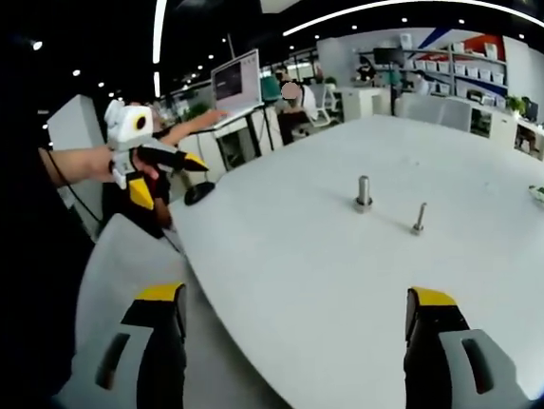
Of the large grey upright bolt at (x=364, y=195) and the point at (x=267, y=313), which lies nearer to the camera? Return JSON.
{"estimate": "point at (x=267, y=313)"}
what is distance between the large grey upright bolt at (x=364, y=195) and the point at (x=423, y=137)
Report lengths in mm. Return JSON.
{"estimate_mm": 573}
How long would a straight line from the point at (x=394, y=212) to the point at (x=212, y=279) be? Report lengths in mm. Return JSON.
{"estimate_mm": 335}
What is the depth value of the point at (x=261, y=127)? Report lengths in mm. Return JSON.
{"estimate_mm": 2140}
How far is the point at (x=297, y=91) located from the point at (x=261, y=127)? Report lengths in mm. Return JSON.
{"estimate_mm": 658}
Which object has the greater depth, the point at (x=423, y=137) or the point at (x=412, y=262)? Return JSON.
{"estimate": "point at (x=423, y=137)"}
